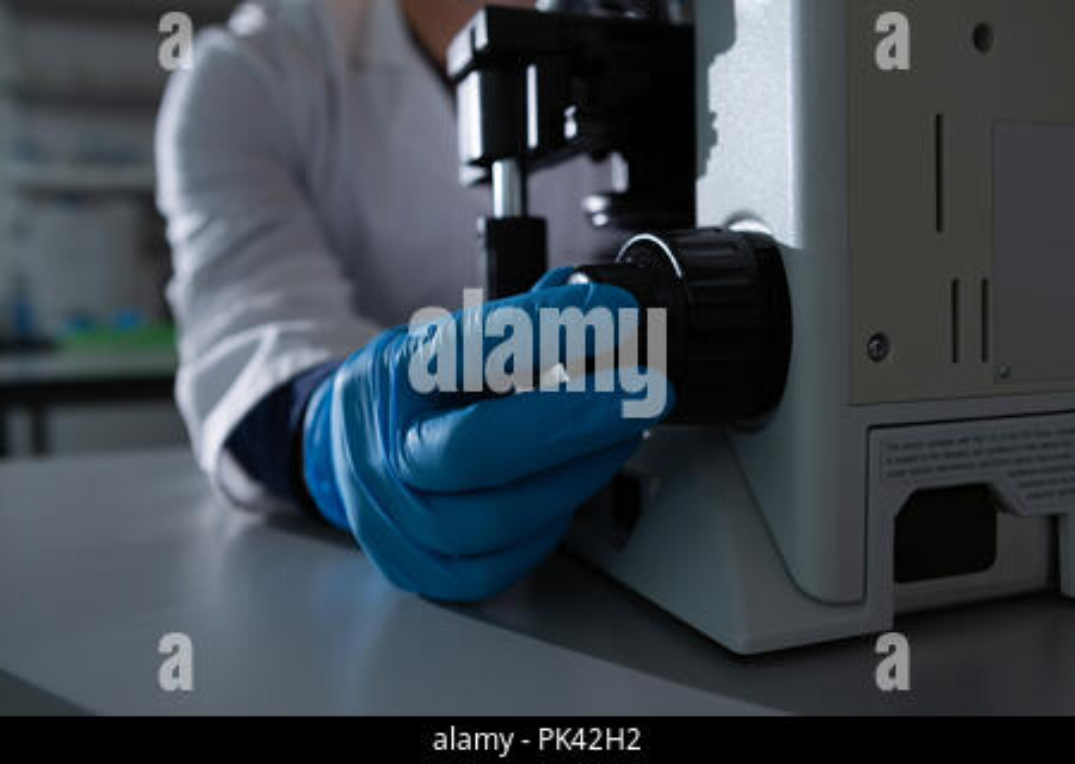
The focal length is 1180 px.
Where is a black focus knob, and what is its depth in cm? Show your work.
Position in the image: (713, 318)
Edges: (665, 235), (768, 411)
Size in the image = √((768 - 665)² + (411 - 235)²) = 204 px
Real size ≈ 7.5 cm
Depth = focal length · real size / size in the image = 1180 · 7.5 / 204 = 43.4 cm
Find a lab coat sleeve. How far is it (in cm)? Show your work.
Position in the image: (244, 247)
Edges: (230, 32), (259, 500)
Size in the image = √((259 - 230)² + (500 - 32)²) = 469 px
Real size ≈ 31.1 cm
Depth = focal length · real size / size in the image = 1180 · 31.1 / 469 = 78.2 cm
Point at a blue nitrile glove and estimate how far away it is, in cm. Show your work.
Position in the image: (462, 454)
Edges: (318, 502), (667, 407)
Size in the image = √((667 - 318)² + (502 - 407)²) = 362 px
Real size ≈ 14.6 cm
Depth = focal length · real size / size in the image = 1180 · 14.6 / 362 = 47.6 cm
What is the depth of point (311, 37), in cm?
86.2
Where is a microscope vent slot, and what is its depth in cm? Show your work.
Position in the image: (940, 173)
Edges: (940, 115), (942, 232)
Size in the image = √((942 - 940)² + (232 - 115)²) = 117 px
Real size ≈ 4.4 cm
Depth = focal length · real size / size in the image = 1180 · 4.4 / 117 = 44.4 cm
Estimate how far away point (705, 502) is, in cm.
45.3
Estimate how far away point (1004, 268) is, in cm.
45.5
